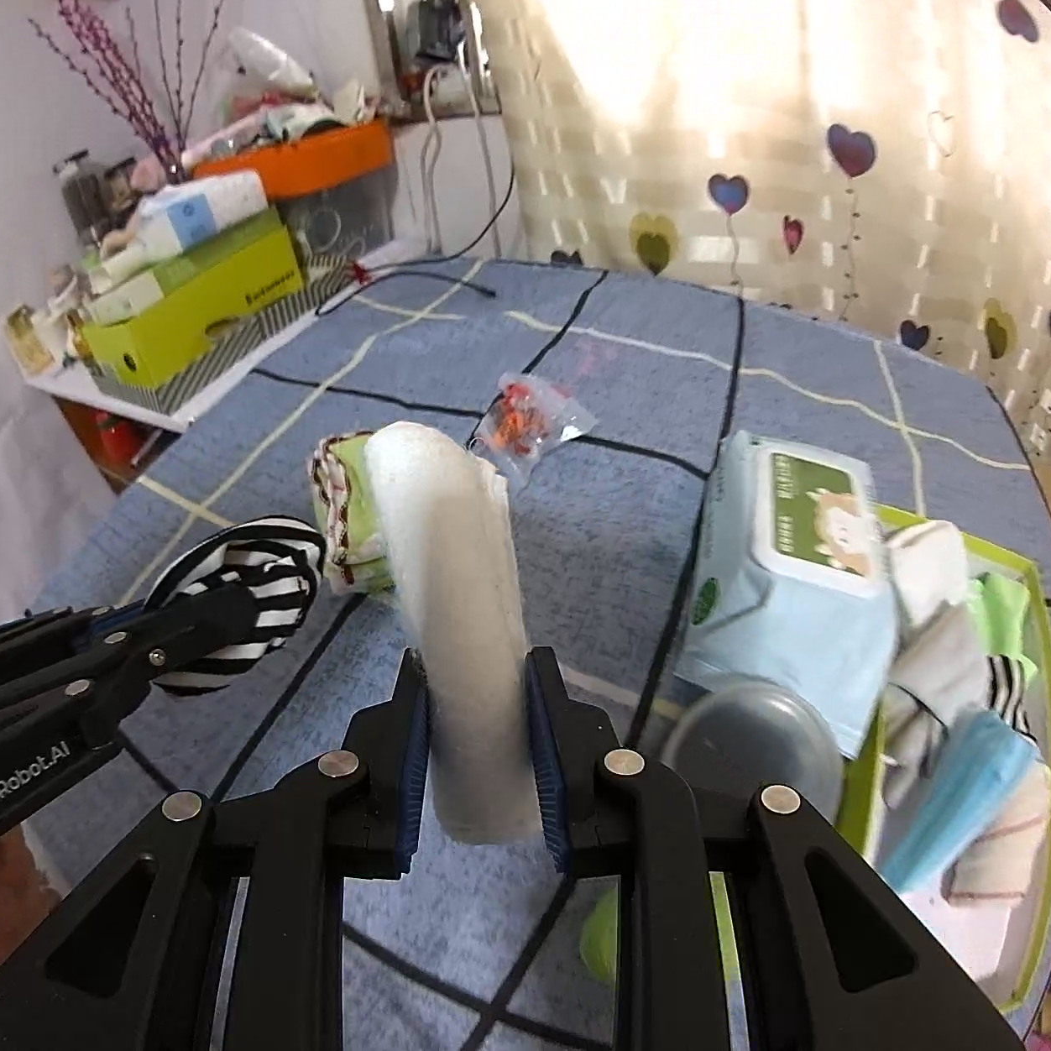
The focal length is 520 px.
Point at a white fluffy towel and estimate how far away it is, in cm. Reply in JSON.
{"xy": [440, 503], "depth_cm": 11.6}
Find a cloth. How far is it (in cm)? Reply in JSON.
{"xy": [342, 503], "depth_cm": 28.3}
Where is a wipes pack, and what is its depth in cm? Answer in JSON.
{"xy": [794, 602], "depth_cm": 17.3}
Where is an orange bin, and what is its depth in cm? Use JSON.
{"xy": [309, 166], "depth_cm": 51.5}
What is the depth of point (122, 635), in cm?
11.6
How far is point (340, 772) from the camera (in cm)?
7.6
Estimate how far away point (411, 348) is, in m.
0.457
